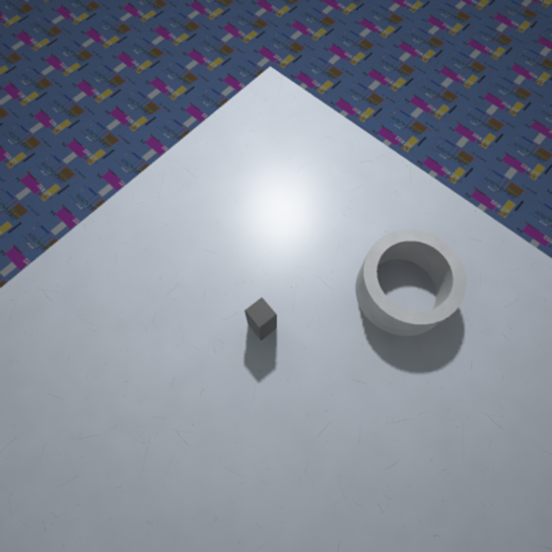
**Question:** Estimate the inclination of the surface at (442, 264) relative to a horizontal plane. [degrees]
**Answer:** 90

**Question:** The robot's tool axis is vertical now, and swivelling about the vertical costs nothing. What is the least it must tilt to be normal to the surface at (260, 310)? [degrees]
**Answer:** 0

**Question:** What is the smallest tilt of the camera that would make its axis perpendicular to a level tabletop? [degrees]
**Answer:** 21

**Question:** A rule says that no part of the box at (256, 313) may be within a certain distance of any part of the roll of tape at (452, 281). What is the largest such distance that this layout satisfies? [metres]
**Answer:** 0.093

